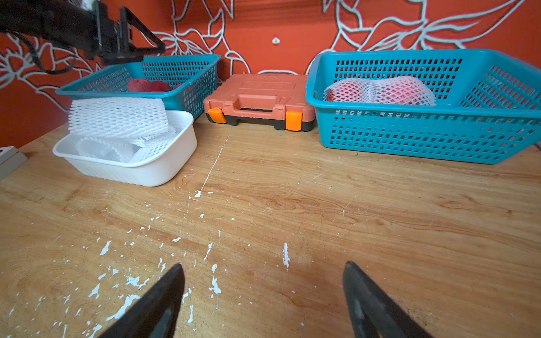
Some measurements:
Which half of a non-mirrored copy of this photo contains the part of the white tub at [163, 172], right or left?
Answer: Left
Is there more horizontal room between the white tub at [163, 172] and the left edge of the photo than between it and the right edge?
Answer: No
